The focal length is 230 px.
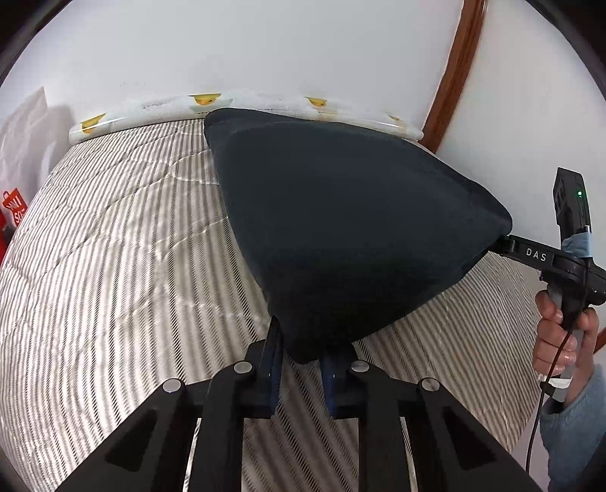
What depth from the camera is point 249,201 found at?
15.8cm

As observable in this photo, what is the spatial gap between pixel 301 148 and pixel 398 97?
1.827 ft

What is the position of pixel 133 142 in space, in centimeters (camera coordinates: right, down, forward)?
(-27.1, -19.6, 27.1)

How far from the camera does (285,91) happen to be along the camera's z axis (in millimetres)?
418

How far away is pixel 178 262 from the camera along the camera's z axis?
0.159 meters

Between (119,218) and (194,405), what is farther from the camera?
(119,218)

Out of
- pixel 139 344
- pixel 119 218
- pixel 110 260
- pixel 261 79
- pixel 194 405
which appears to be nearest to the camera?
pixel 194 405

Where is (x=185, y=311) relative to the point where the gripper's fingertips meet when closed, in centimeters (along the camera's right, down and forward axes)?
(-7.5, -0.3, 0.7)

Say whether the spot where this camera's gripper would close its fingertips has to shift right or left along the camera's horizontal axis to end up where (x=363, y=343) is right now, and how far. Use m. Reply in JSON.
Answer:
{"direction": "right", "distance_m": 0.044}

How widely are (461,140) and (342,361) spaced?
858 millimetres

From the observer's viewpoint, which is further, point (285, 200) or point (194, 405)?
point (285, 200)

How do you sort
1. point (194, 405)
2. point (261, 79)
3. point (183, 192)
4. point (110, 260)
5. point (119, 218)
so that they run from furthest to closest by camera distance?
point (261, 79)
point (183, 192)
point (119, 218)
point (110, 260)
point (194, 405)

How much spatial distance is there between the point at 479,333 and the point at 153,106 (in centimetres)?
60.2

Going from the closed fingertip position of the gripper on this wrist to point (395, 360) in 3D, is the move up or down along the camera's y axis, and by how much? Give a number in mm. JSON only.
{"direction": "down", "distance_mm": 35}

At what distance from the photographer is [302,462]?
9.5 cm

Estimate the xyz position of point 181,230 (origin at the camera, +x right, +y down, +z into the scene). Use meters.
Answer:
(-0.101, -0.028, 0.179)

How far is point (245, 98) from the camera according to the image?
37.6 centimetres

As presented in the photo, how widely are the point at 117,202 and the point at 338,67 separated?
0.534m

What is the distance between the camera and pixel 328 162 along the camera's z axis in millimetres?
191

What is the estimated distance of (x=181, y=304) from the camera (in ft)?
0.460

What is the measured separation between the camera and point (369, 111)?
505mm

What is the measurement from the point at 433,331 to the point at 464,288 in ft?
0.299

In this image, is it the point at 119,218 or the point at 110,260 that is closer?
the point at 110,260

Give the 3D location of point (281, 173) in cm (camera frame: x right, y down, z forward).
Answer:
(-1.5, -7.0, 17.1)

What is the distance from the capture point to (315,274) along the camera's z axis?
0.125 meters

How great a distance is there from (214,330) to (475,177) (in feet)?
2.726

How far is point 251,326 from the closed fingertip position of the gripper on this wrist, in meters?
0.033
